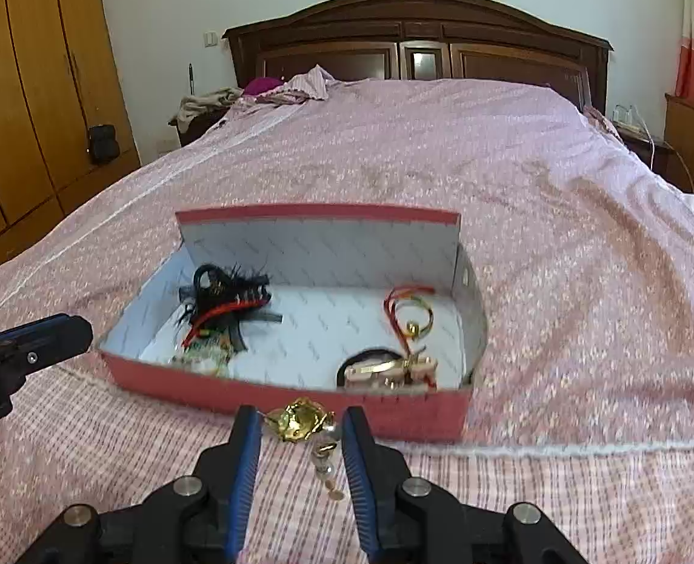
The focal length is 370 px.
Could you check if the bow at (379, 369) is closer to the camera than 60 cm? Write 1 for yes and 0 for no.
1
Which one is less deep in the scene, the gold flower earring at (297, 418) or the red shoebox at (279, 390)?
gold flower earring
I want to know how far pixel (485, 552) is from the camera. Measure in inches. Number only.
2.3
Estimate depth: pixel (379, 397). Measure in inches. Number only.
7.7
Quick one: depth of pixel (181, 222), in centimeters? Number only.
34.7
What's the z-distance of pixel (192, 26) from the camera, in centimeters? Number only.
169.5
